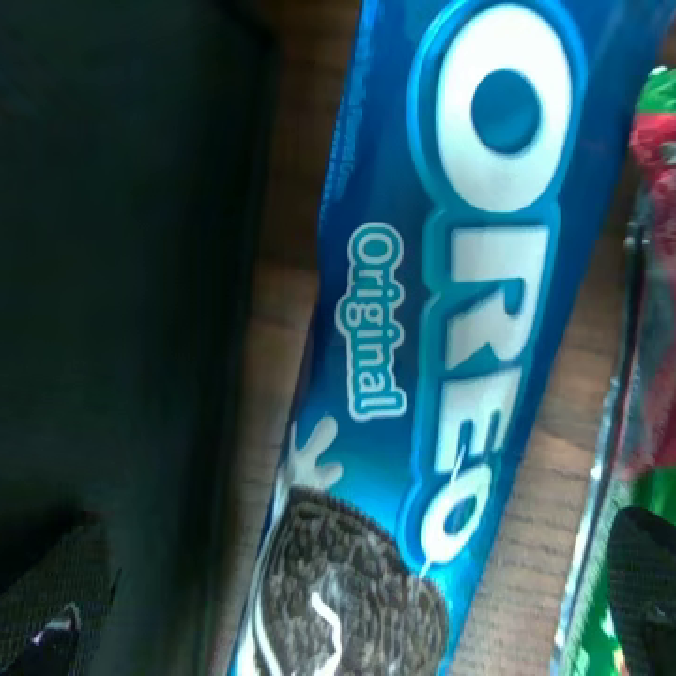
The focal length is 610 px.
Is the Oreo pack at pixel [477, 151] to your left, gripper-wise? Nope
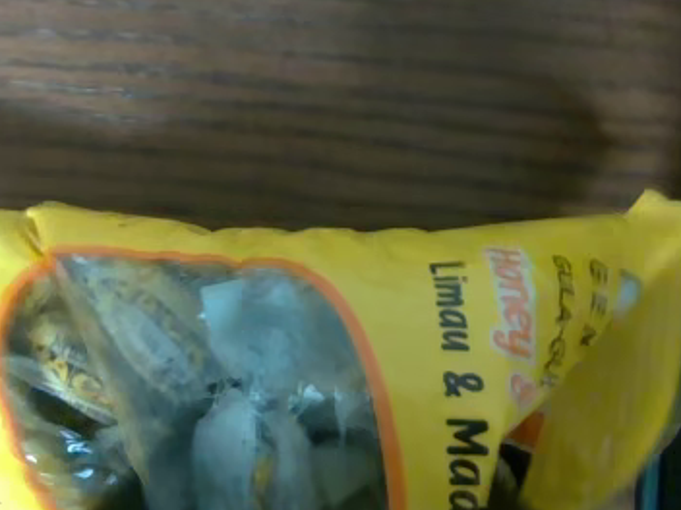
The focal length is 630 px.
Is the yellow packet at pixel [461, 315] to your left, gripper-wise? Nope
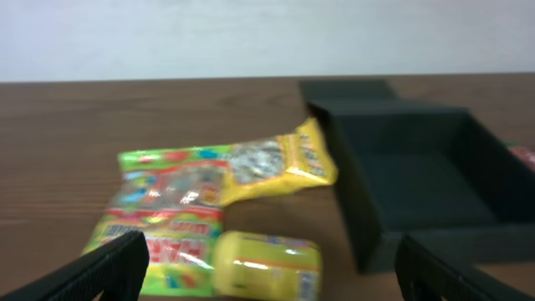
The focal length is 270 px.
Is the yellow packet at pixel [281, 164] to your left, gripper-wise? Nope
